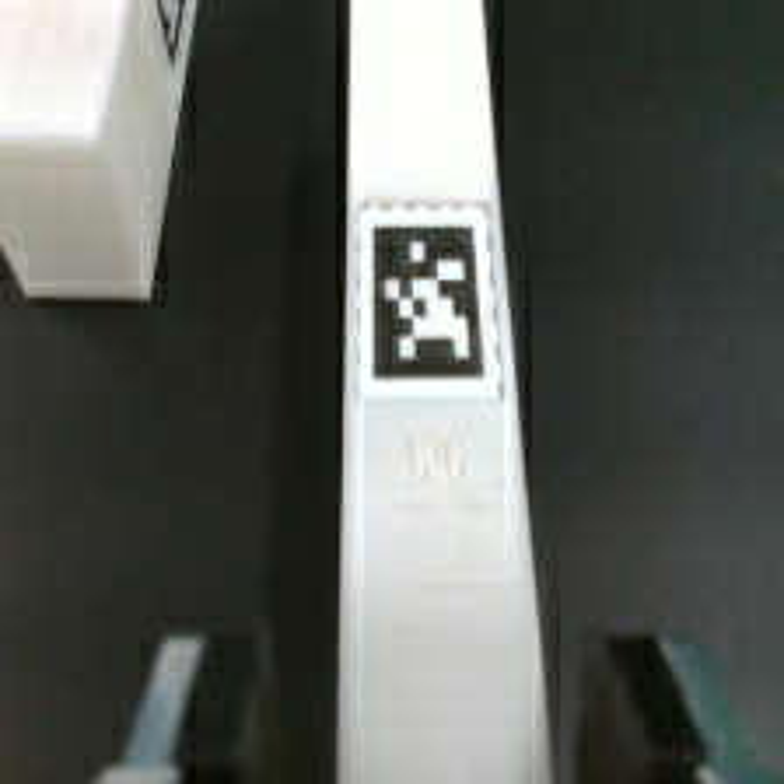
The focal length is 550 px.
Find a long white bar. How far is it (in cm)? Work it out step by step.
Pixel: (428, 526)
Edges: (348, 391), (516, 391)
Size in the image = 516 - 348 = 168 px
Real size ≈ 2.9 cm
Distance = focal length * real size / size in the image = 550 * 2.9 / 168 = 9.5 cm
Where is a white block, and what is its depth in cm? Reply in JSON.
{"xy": [89, 159], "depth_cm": 11.3}
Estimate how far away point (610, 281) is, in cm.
14.3
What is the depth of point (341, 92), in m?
0.16
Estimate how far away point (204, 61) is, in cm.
16.2
